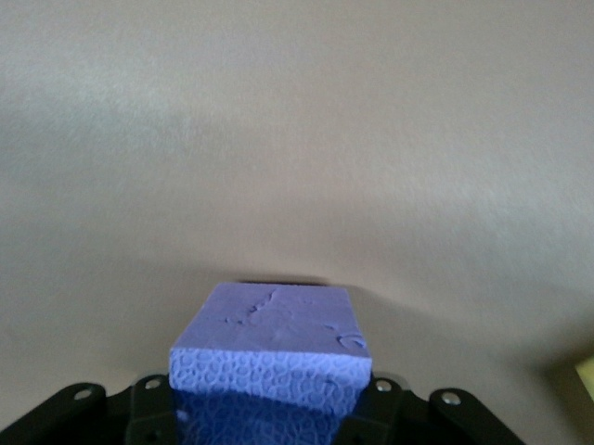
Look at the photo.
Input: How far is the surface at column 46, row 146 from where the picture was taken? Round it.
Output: Looks like 17cm.
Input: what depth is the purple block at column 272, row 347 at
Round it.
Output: It's roughly 11cm from the lens.
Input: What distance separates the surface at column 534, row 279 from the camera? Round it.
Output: Around 18cm.
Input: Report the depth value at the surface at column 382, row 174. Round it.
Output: Roughly 17cm.
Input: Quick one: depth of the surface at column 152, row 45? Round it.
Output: 17cm from the camera.
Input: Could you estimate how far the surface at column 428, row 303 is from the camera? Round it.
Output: It's roughly 18cm from the lens.
